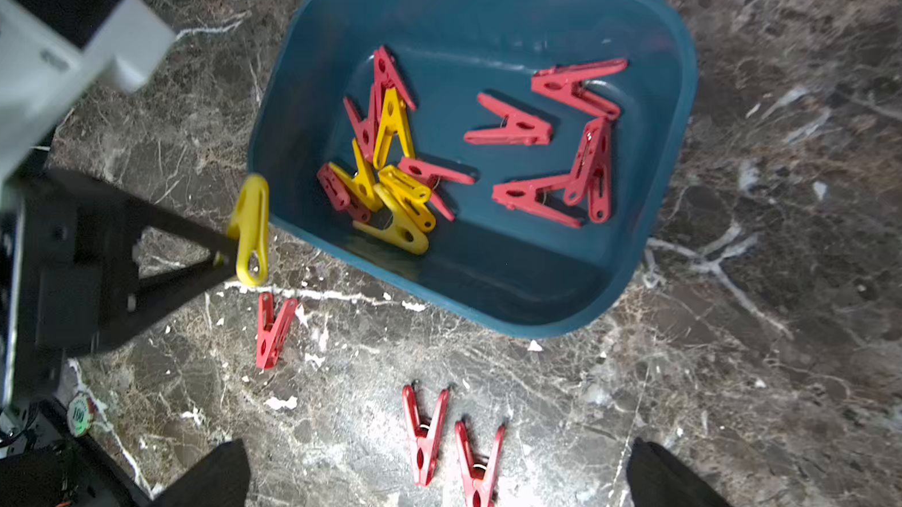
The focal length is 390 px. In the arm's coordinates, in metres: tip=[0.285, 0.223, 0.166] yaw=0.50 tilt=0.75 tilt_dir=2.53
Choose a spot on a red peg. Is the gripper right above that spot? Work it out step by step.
Red peg: pixel (480, 477)
Going straight down, the gripper lands at: (534, 375)
Offset right in the image ≈ -0.032 m
Offset up in the image ≈ -0.055 m
Image right, in the arm's axes = (cos(yaw), sin(yaw)) = (cos(0.50), sin(0.50)) = (0.878, 0.479)
Image up, in the arm's axes = (-sin(yaw), cos(yaw)) = (-0.479, 0.878)
Move = offset right × image right + offset up × image up = -0.032 × (0.878, 0.479) + (-0.055) × (-0.479, 0.878) = (-0.002, -0.064) m
Goal = tip + move = (0.285, 0.223) + (-0.002, -0.064) = (0.283, 0.159) m
Length of the move = √((-0.002)² + (-0.064)²) = 0.064 m
Lined up (within 0.02 m)? 0.064 ≥ 0.02, so no
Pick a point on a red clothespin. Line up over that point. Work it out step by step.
Red clothespin: pixel (556, 82)
Going straight down, the gripper lands at: (534, 375)
Offset right in the image ≈ 0.025 m
Offset up in the image ≈ 0.164 m
Image right, in the arm's axes = (cos(yaw), sin(yaw)) = (cos(0.50), sin(0.50)) = (0.878, 0.479)
Image up, in the arm's axes = (-sin(yaw), cos(yaw)) = (-0.479, 0.878)
Move = offset right × image right + offset up × image up = 0.025 × (0.878, 0.479) + 0.164 × (-0.479, 0.878) = (-0.057, 0.156) m
Goal = tip + move = (0.285, 0.223) + (-0.057, 0.156) = (0.228, 0.379) m
Length of the move = √((-0.057)² + 0.156²) = 0.166 m
Lined up before the move (within 0.02 m)? 0.166 ≥ 0.02, so no
